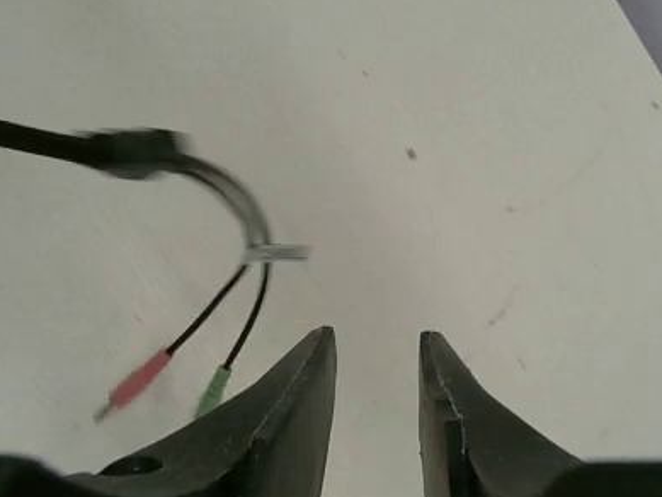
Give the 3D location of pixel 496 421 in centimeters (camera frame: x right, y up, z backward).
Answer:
(2.4, -2.5, -9.3)

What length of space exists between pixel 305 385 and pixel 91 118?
29.0 cm

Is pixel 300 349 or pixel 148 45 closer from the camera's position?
pixel 300 349

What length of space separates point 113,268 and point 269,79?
0.135 m

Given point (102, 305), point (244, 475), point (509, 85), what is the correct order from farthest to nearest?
point (509, 85) > point (102, 305) > point (244, 475)

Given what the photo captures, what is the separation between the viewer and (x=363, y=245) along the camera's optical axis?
1.238 feet

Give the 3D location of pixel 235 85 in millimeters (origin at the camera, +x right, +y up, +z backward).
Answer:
(-52, 90, -381)

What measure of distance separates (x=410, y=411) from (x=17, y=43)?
0.919 feet

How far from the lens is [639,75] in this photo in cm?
44.9

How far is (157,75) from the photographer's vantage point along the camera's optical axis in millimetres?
372

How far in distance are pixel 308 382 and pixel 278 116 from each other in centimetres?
28.8

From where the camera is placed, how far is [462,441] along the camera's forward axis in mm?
85

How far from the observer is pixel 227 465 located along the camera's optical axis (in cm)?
7.6

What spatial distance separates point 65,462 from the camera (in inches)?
12.63

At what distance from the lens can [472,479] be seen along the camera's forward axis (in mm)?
71

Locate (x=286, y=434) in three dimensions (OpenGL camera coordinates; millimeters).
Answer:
(-6, -25, -91)

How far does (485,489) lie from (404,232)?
324 millimetres

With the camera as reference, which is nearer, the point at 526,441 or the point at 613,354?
the point at 526,441

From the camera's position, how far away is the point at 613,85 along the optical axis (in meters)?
0.442

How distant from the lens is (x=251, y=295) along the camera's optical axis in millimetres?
357

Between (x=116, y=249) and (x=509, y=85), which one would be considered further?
(x=509, y=85)

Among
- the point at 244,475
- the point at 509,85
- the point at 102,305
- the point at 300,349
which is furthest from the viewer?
the point at 509,85

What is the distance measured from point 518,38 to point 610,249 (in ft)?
0.495
